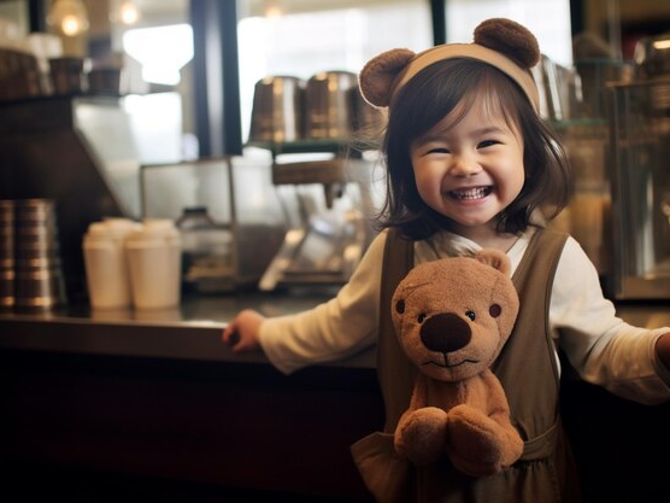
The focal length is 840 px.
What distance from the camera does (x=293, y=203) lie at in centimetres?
208

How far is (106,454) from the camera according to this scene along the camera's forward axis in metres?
1.64

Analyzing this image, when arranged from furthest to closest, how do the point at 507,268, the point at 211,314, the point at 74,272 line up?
the point at 74,272
the point at 211,314
the point at 507,268

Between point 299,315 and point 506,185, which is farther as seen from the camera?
point 299,315

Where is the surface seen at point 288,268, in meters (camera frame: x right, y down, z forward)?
(-0.10, 0.04, 1.86)

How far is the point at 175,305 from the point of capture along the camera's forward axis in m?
1.79

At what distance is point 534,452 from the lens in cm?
102

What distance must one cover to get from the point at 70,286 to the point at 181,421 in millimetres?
769

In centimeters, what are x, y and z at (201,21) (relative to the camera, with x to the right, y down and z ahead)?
(-39, -67, 245)

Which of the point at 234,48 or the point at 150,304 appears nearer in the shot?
the point at 150,304

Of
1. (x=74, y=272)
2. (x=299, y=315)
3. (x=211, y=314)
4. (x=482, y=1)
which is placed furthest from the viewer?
(x=482, y=1)

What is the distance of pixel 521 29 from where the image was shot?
1017 millimetres

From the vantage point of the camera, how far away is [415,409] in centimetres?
101

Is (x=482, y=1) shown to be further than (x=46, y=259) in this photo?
Yes

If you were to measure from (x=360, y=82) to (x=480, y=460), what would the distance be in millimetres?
497

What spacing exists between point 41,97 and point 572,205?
4.50 ft

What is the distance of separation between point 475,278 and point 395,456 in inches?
11.1

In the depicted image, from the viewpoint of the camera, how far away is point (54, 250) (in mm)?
1944

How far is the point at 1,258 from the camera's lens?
6.32ft

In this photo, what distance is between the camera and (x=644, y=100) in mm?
1419

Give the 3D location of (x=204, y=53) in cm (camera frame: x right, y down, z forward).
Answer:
(-38, -58, 246)

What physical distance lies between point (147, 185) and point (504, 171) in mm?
1235

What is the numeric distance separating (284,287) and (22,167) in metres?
0.88
